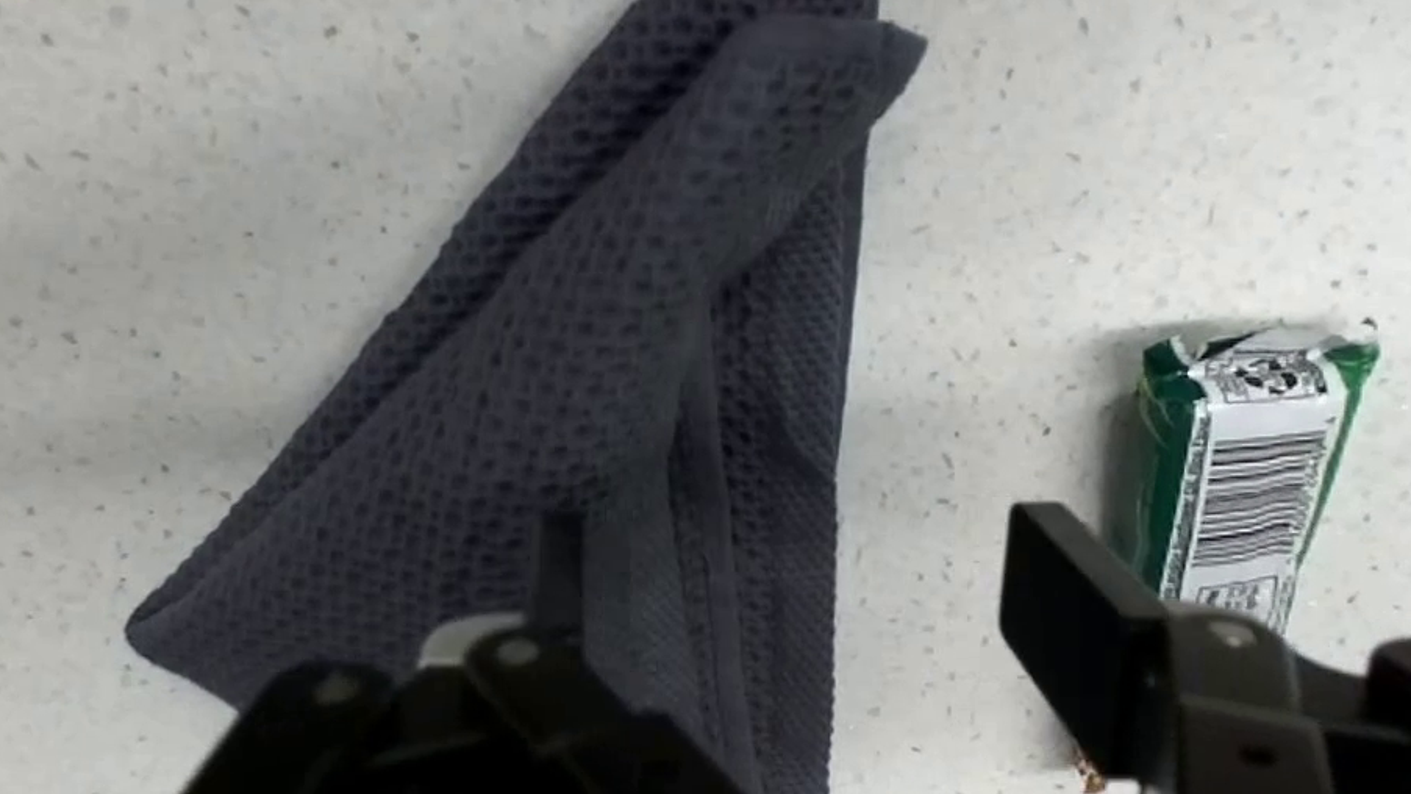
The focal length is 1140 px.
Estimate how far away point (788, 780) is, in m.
0.31
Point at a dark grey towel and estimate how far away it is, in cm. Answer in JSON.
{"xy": [580, 335], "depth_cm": 21.7}
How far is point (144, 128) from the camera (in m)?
0.24
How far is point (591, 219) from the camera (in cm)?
22.0
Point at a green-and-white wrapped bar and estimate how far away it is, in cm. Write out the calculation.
Location: (1257, 477)
Edges: (1141, 424), (1332, 481)
Apparent size = √((1332 − 1141)² + (481 − 424)²) = 199 px
Real size ≈ 4.3 cm
Distance = focal length × real size ÷ apparent size = 1140 × 4.3 ÷ 199 = 24.6 cm
